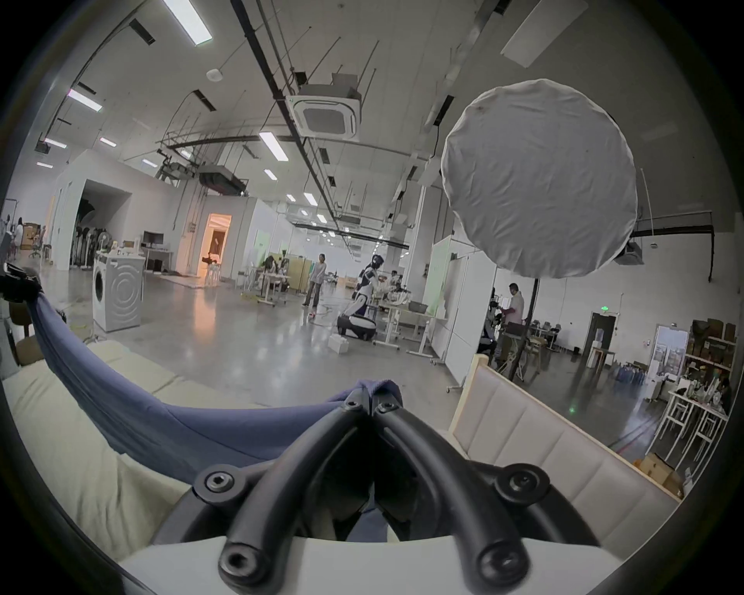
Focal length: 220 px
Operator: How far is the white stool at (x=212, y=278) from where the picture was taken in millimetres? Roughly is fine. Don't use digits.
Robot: Five thousand three hundred ten millimetres
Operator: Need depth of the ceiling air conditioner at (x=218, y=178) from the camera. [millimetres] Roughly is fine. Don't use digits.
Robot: Four thousand seven hundred fifty-five millimetres
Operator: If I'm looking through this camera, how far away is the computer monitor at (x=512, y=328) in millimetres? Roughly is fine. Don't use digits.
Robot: Three thousand one hundred six millimetres
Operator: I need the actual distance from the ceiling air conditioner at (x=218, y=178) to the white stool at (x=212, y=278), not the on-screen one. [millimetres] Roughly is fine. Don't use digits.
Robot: Two thousand nine hundred seventy-two millimetres
